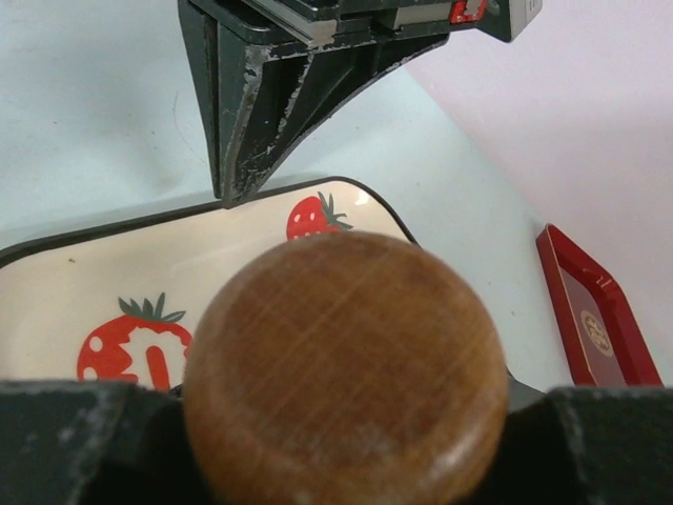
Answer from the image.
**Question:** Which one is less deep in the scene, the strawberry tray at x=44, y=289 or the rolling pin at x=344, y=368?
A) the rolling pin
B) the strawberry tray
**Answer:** A

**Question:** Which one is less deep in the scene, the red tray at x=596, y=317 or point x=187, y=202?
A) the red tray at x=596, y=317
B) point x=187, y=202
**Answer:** B

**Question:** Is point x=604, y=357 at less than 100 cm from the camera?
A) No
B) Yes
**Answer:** B

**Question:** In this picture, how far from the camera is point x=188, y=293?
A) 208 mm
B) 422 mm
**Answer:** A

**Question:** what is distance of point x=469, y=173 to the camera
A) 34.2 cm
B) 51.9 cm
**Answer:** B

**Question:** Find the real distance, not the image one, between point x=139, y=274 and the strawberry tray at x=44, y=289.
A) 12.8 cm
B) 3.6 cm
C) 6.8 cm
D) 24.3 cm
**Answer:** B

